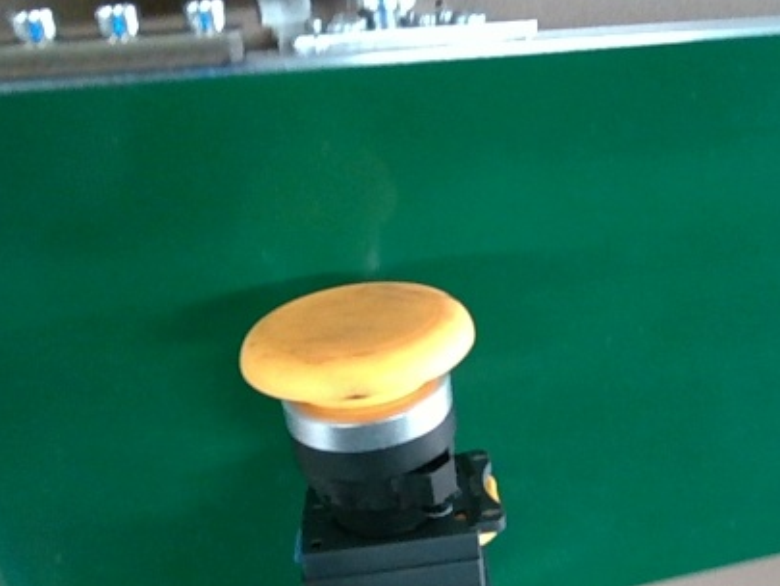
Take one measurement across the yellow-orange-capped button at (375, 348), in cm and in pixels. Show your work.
Real size ≈ 3.9 cm
Opposite edges: (241, 348), (468, 348)
Size in the image = 468 - 241 = 227 px
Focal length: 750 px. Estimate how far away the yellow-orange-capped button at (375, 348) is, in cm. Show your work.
Depth = focal length · real size / size in the image = 750 · 3.9 / 227 = 12.9 cm
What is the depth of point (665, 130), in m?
0.157
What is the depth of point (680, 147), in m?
0.160
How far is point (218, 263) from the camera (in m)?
0.148
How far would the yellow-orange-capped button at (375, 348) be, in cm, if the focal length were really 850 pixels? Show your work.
Depth = focal length · real size / size in the image = 850 · 3.9 / 227 = 14.6 cm
